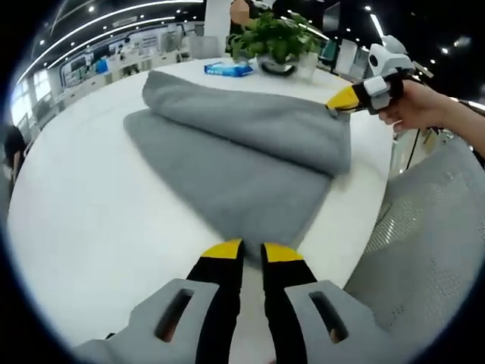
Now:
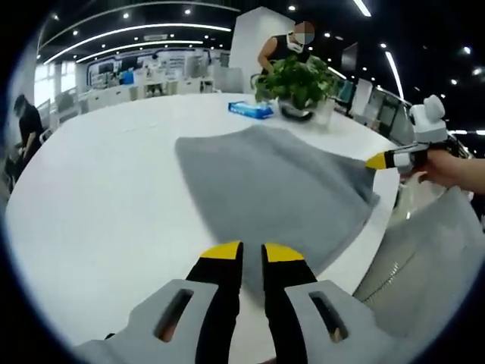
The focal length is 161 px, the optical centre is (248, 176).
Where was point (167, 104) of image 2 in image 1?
[141, 79]
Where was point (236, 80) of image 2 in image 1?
[213, 48]
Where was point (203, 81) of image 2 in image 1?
[179, 54]
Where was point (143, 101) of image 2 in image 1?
[119, 82]
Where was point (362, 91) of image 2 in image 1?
[347, 51]
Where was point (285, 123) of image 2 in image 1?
[266, 80]
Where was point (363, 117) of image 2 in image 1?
[349, 75]
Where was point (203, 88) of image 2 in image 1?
[180, 61]
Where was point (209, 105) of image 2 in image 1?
[185, 72]
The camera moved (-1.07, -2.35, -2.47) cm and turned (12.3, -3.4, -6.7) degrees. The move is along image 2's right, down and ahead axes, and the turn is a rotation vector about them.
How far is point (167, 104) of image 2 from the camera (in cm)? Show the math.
Same point in image 1: (141, 79)
Lens distortion: too large to triangulate
Depth: about 64.5 cm
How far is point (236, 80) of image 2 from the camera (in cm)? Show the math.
Same point in image 1: (213, 48)
Lens distortion: too large to triangulate
Depth: about 219.5 cm
